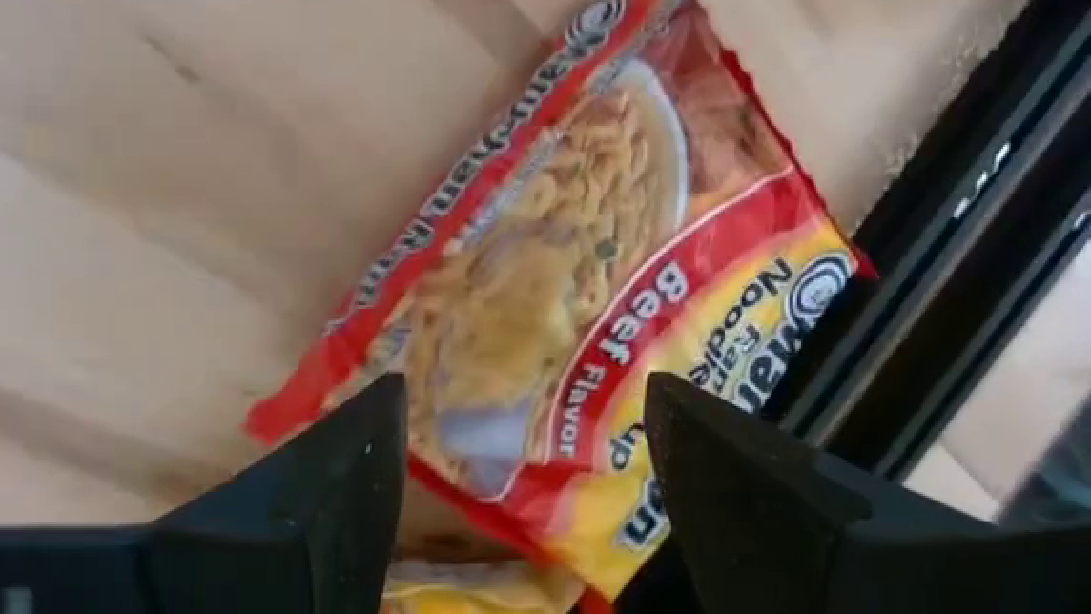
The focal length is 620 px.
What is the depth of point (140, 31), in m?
0.122
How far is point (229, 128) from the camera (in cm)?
13.2
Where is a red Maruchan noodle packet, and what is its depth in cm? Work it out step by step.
Location: (618, 248)
Opposite edges: (441, 495), (758, 106)
Size in pixels = √((758 - 441)² + (495 - 106)²) = 502 px
Real size ≈ 11.2 cm
Distance from the camera = focal length × real size / size in pixels = 620 × 11.2 / 502 = 13.8 cm
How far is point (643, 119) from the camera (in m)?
0.129
